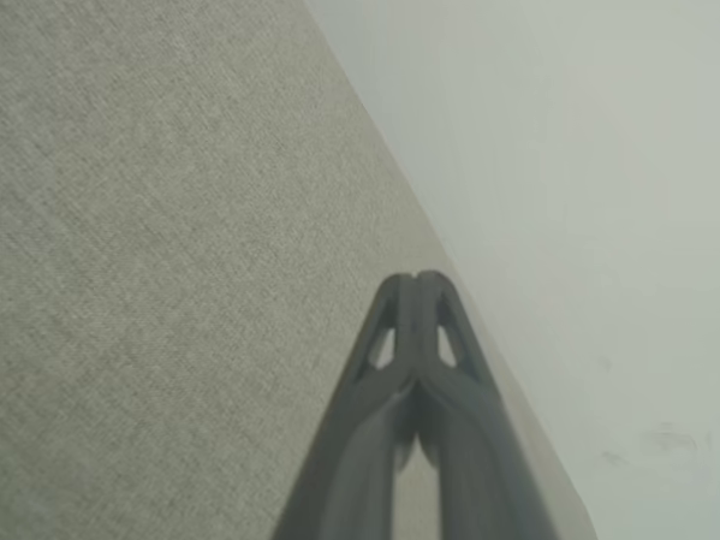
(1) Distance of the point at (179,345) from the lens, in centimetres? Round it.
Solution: Its depth is about 21 centimetres.
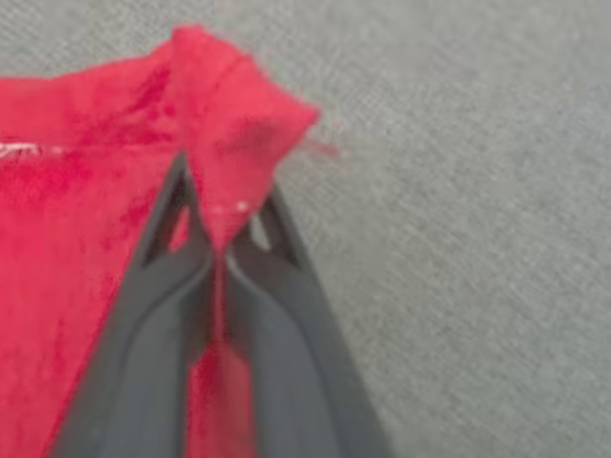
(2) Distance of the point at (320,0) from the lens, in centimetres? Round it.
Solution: Its depth is about 22 centimetres.
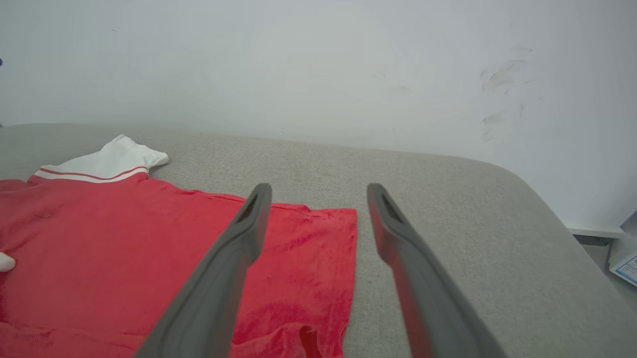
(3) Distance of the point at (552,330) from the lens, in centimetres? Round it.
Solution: Its depth is about 20 centimetres.
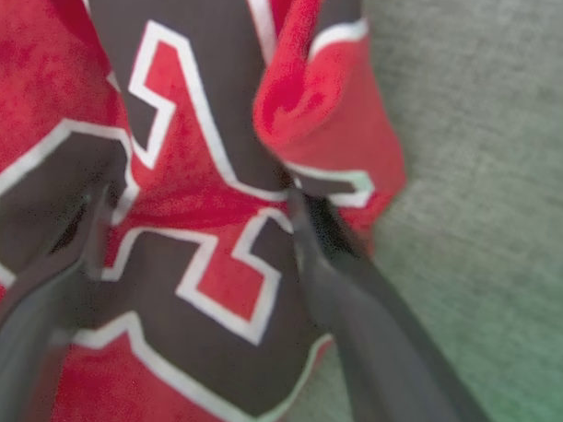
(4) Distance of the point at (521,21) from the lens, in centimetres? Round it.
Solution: Its depth is about 7 centimetres.
